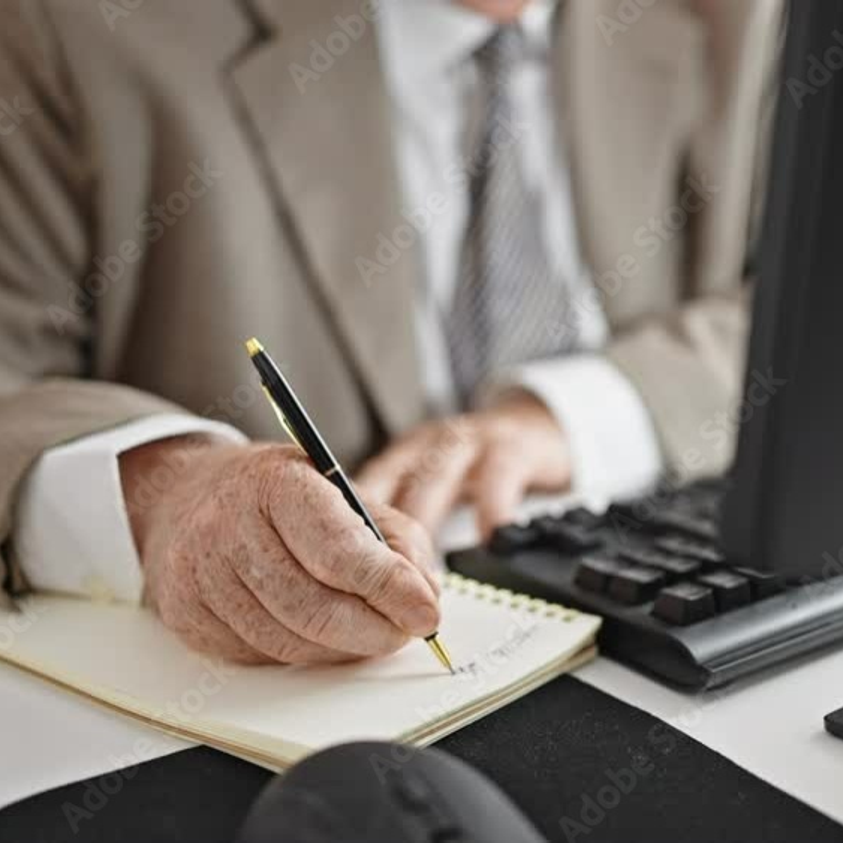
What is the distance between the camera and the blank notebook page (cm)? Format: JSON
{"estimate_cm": 61.7}
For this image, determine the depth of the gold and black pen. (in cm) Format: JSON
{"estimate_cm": 62.9}
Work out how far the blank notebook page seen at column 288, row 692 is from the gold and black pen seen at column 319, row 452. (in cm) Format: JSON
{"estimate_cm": 8.3}
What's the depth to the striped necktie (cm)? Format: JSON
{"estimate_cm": 112.9}
